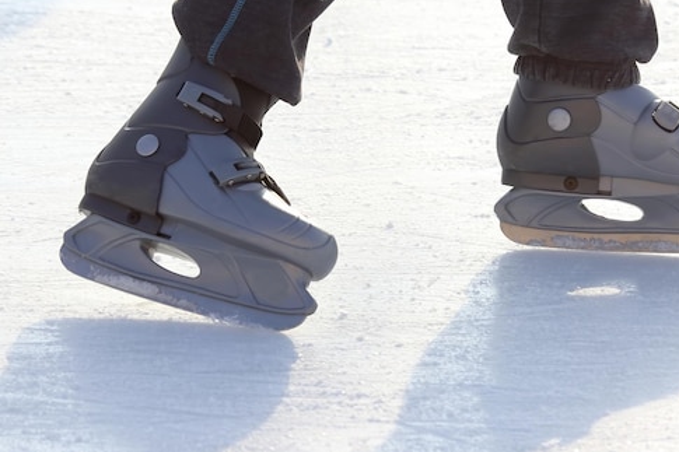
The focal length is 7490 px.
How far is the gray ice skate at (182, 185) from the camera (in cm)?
778.6
